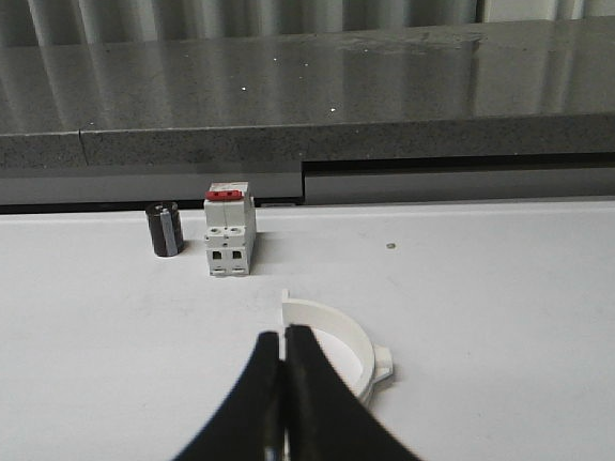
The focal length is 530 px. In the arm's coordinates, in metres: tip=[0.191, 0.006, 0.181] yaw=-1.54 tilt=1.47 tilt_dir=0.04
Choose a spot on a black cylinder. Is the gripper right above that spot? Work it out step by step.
Black cylinder: pixel (162, 214)
Spot straight below the gripper: below the picture
Offset right in the picture ≈ -0.123 m
Offset up in the picture ≈ 0.350 m
Picture right, in the arm's axes = (cos(yaw), sin(yaw)) = (cos(-1.54), sin(-1.54)) = (0.031, -1.000)
Picture up, in the arm's axes = (-sin(yaw), cos(yaw)) = (1.000, 0.031)
Move = offset right × picture right + offset up × picture up = -0.123 × (0.031, -1.000) + 0.350 × (1.000, 0.031) = (0.346, 0.134) m
New position = tip + move = (0.191, 0.006) + (0.346, 0.134) = (0.537, 0.140) m
Distance to move = √(0.346² + 0.134²) = 0.371 m
Lined up (within 0.02 m)? 0.371 ≥ 0.02, so no
